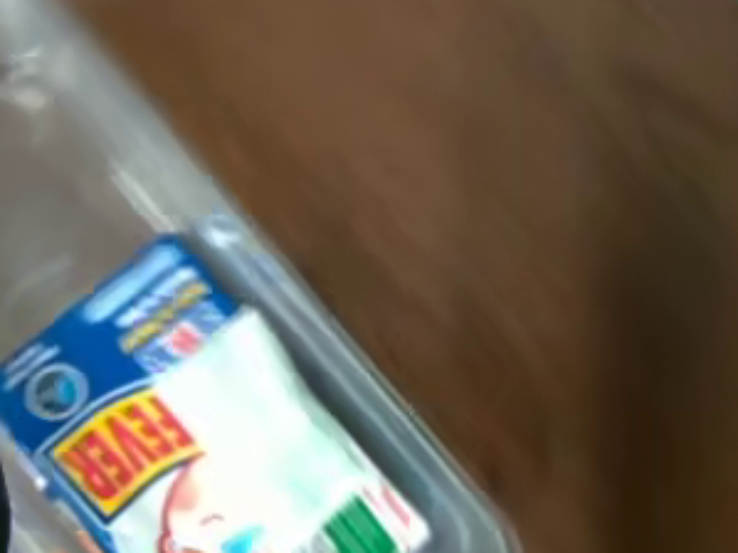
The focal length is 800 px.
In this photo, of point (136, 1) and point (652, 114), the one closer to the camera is point (136, 1).
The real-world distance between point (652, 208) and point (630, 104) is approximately 62 millimetres.
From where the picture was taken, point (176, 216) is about 377 millimetres away.
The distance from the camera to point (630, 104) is 452 millimetres.
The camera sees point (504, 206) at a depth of 424 millimetres.
